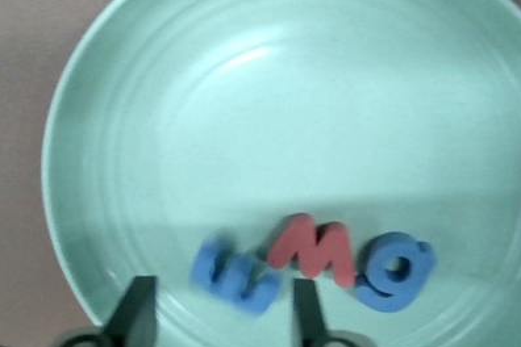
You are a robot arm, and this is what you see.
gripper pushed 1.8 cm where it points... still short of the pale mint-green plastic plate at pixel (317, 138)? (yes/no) yes
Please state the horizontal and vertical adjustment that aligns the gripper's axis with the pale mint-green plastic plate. 3.5 cm to the right and 5.5 cm up in the end effector's frame.
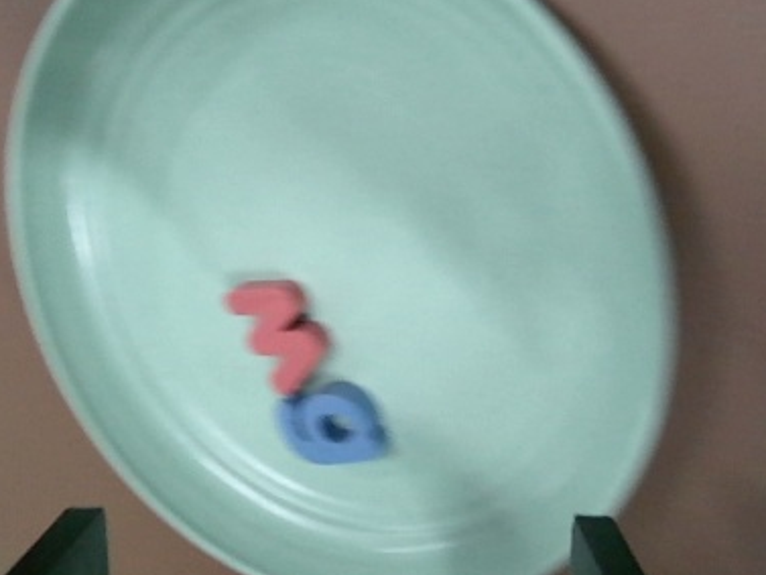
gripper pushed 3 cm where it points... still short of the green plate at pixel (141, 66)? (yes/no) yes
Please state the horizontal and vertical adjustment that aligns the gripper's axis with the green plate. 6.3 cm to the left and 11.2 cm up in the end effector's frame.
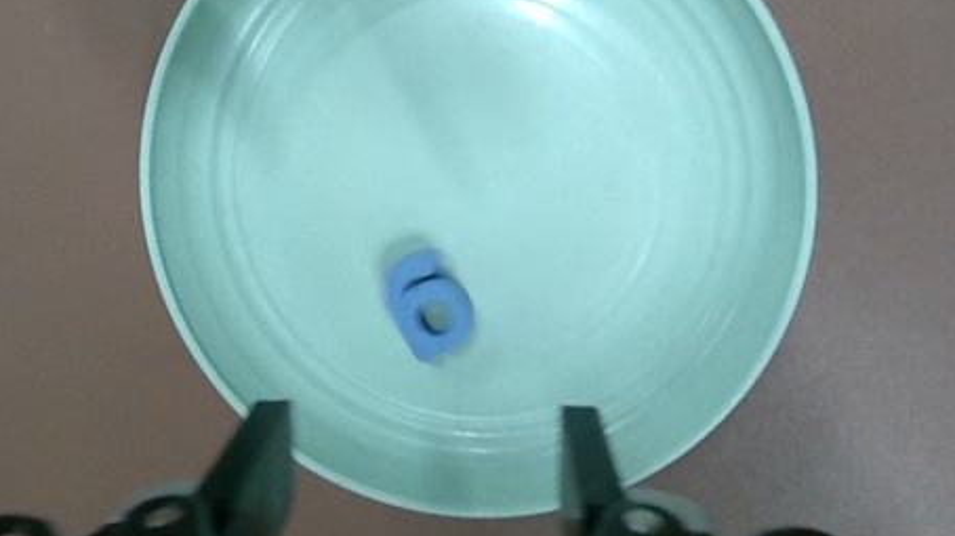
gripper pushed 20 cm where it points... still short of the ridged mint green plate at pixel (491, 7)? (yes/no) no
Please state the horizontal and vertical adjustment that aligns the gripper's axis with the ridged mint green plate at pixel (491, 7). 1.5 cm to the right and 10.2 cm up in the end effector's frame.
